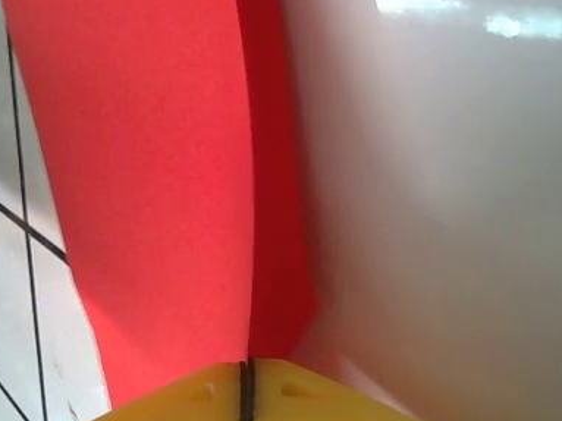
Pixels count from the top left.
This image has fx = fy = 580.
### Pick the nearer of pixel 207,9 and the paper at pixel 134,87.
pixel 207,9

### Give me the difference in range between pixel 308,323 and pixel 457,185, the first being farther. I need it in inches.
0.9 in

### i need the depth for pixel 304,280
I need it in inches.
4.0 in

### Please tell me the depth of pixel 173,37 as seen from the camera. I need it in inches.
4.2 in

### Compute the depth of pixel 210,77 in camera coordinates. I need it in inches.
4.0 in

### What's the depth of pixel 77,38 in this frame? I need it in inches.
5.2 in

